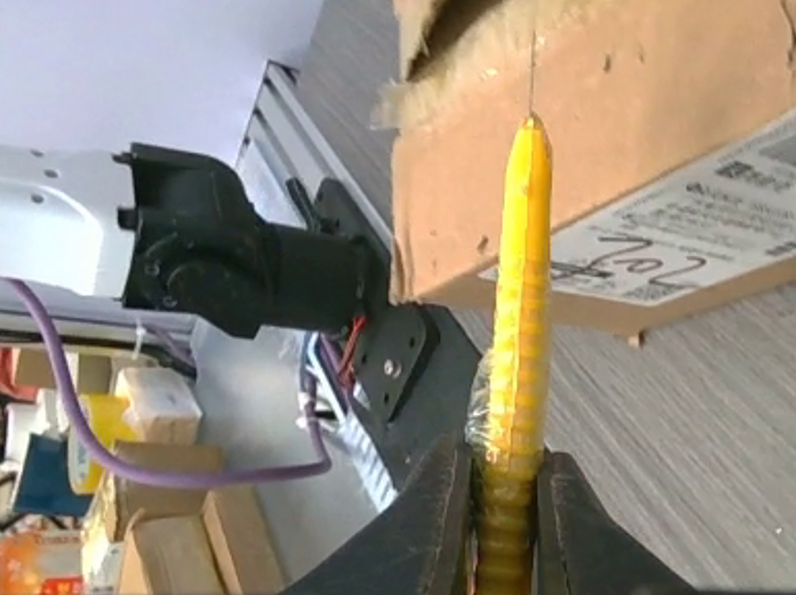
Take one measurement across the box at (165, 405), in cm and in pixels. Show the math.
Actual size ≈ 5.9 cm
Endpoints: (129, 405), (197, 405)
Size in pixels = 197 − 129 = 68 px
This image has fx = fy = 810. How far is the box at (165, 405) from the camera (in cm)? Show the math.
Distance = focal length × actual size / size in pixels = 810 × 5.9 / 68 = 70.3 cm
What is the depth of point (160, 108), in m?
0.701
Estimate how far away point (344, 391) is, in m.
0.529
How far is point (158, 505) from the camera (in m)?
0.621
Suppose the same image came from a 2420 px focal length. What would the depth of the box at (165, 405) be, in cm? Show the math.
Distance = focal length × actual size / size in pixels = 2420 × 5.9 / 68 = 210.0 cm
